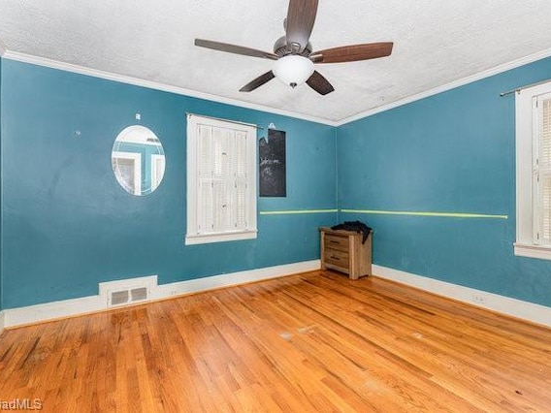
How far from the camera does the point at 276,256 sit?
432 centimetres

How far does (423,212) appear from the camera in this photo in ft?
12.0

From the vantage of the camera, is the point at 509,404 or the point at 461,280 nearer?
the point at 509,404

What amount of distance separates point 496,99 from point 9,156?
5.28m

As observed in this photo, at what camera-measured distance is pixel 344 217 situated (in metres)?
4.90

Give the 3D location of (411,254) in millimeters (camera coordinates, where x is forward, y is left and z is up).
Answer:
(3775, -2035, -713)

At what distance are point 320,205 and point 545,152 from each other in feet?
9.95

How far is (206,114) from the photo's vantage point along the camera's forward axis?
3709 millimetres

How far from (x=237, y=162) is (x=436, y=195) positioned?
289 centimetres

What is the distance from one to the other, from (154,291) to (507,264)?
4.19 meters

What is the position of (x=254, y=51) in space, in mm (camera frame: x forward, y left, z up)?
(1982, 156, 1187)

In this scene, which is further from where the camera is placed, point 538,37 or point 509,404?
point 538,37

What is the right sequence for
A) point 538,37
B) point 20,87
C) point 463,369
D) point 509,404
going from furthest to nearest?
point 20,87, point 538,37, point 463,369, point 509,404

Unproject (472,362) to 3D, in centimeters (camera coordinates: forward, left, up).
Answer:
(198, -155, -122)

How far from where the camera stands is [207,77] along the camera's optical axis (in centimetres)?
318

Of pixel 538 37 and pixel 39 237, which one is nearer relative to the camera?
pixel 538 37

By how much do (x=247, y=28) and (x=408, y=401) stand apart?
3.03m

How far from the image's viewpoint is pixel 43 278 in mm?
2807

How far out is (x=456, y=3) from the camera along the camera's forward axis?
1.91 metres

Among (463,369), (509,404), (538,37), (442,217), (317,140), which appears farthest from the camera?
(317,140)

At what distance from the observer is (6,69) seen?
268cm

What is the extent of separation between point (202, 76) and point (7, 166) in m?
2.21

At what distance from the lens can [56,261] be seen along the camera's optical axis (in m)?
2.87
